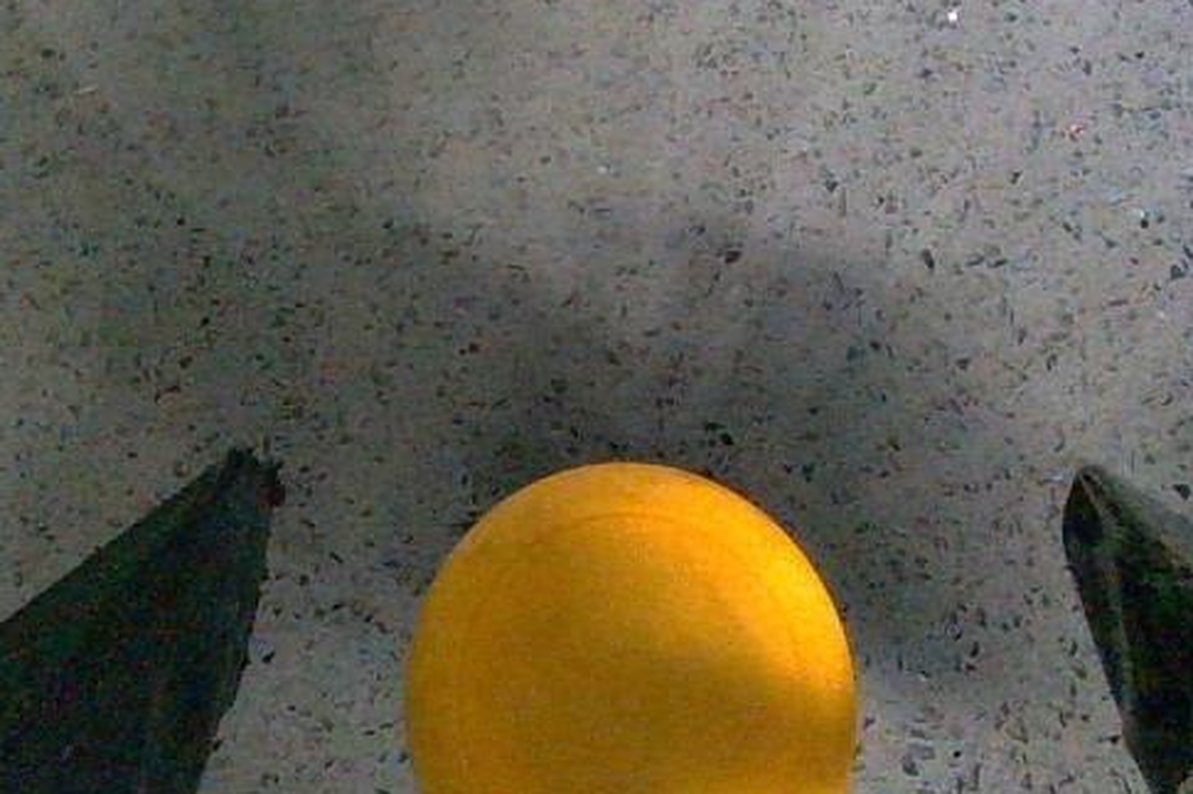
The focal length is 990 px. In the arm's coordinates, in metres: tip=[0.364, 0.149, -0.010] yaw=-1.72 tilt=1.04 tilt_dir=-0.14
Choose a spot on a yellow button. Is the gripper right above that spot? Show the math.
Yellow button: pixel (630, 662)
Spot straight below the gripper: (656, 488)
Error right in the image ~ -0.004 m
Error up in the image ~ -0.020 m
Image right, in the arm's axes = (cos(yaw), sin(yaw)) = (cos(-1.72), sin(-1.72)) = (-0.149, -0.989)
Image up, in the arm's axes = (-sin(yaw), cos(yaw)) = (0.989, -0.149)
Move = error right * image right + error up * image up = -0.004 * (-0.149, -0.989) + (-0.020) * (0.989, -0.149) = (-0.019, 0.007) m
Goal = tip + move = (0.364, 0.149) + (-0.019, 0.007) = (0.345, 0.156) m
Distance to move = sqrt((-0.019)**2 + 0.007**2) = 0.02025 m
Lined up (within 0.02 m)? 0.02025 >= 0.02, so no
